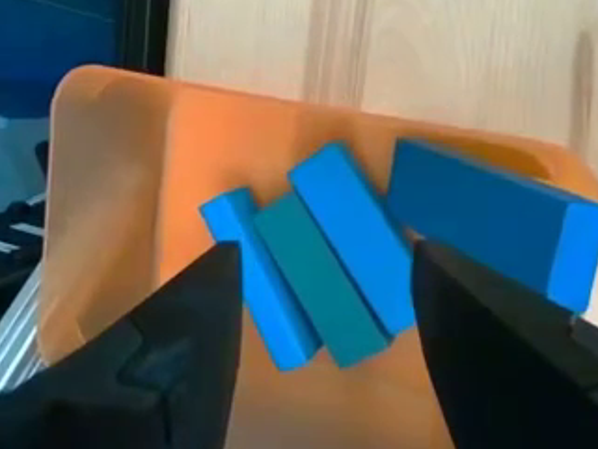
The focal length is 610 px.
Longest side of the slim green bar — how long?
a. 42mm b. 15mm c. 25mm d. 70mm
d. 70mm
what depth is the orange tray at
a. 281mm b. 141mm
a. 281mm
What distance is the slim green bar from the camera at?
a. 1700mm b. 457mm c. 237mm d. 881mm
c. 237mm
